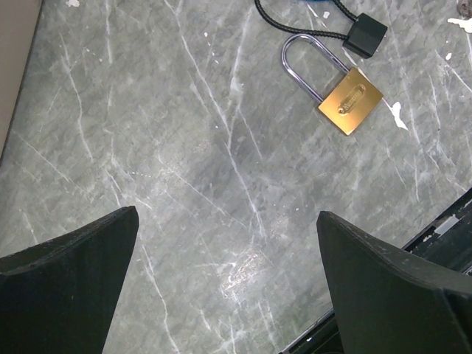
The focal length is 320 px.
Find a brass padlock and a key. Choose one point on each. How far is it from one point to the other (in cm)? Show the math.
Brass padlock: pixel (349, 103), depth ≈ 33.0 cm
Key: pixel (469, 25), depth ≈ 34.1 cm
Difference in the image plane ≈ 16.1 cm
Depth difference = 34.1 - 33.0 = 1.1 cm
Straight-line distance = sqrt(difference in the image plane^2 + depth difference^2) = sqrt(16.1^2 + 1.1^2) = 16.1 cm
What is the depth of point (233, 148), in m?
0.34
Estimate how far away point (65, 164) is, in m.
0.34
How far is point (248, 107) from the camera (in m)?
0.34
